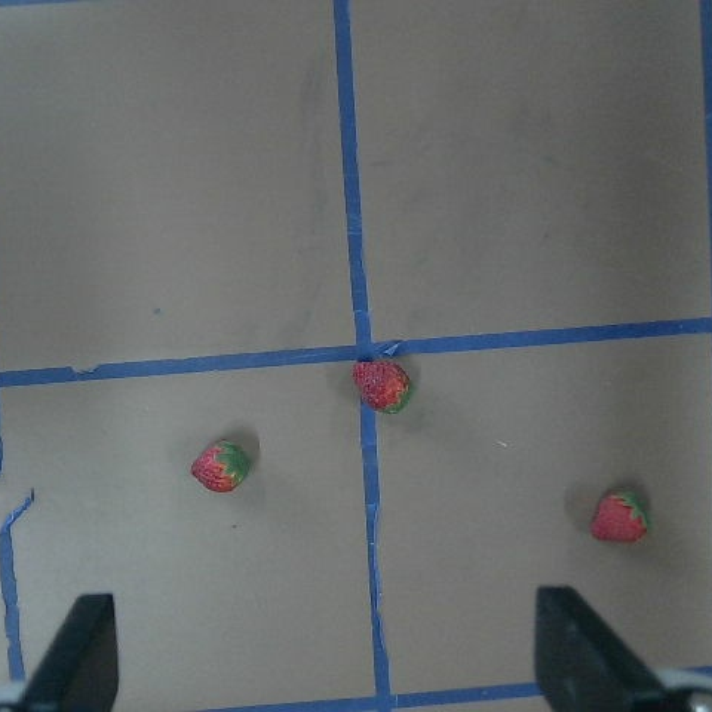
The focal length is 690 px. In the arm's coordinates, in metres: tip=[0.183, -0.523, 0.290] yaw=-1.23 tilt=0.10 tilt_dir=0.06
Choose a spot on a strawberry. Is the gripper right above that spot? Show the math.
Strawberry: at (383, 384)
Going straight down, the gripper lands at: (280, 445)
Error right in the picture ≈ 0.063 m
Error up in the picture ≈ 0.039 m
Picture right, in the arm's axes = (cos(yaw), sin(yaw)) = (cos(-1.23), sin(-1.23)) = (0.334, -0.942)
Picture up, in the arm's axes = (-sin(yaw), cos(yaw)) = (0.942, 0.334)
Move = error right * picture right + error up * picture up = 0.063 * (0.334, -0.942) + 0.039 * (0.942, 0.334) = (0.058, -0.046) m
Target = tip + move = (0.183, -0.523) + (0.058, -0.046) = (0.241, -0.569) m
Length of the move = sqrt(0.058^2 + (-0.046)^2) = 0.074 m
Lined up (within 0.02 m)? 0.074 >= 0.02, so no
